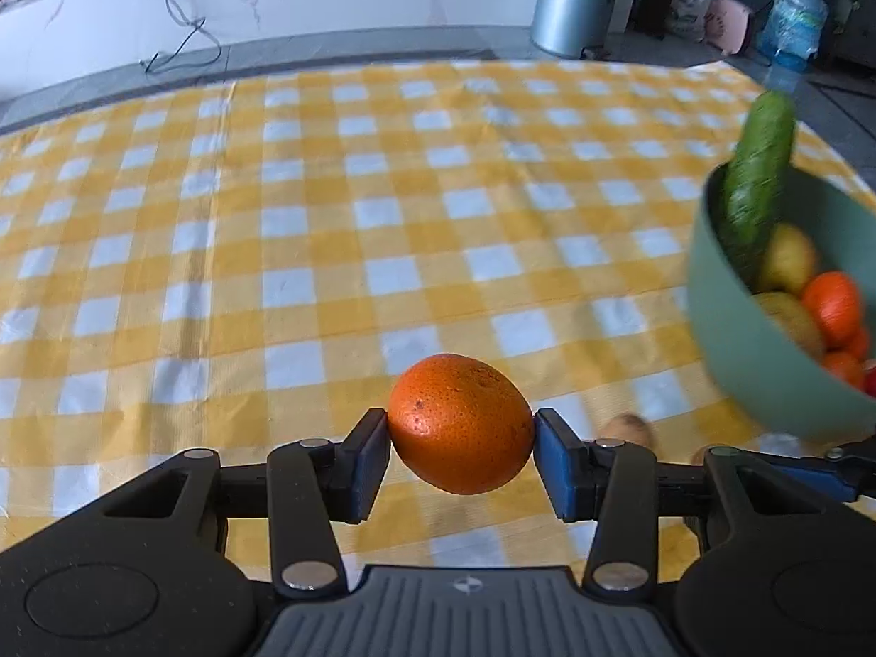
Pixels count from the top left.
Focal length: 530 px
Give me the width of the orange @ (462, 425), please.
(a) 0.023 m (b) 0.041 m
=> (b) 0.041 m
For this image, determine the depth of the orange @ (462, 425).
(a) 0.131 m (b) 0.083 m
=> (a) 0.131 m
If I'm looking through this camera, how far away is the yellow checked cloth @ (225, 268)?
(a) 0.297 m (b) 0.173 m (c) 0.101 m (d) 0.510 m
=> (a) 0.297 m
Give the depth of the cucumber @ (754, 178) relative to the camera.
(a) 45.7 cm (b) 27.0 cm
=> (b) 27.0 cm
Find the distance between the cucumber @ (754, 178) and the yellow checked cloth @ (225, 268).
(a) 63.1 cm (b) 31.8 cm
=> (b) 31.8 cm
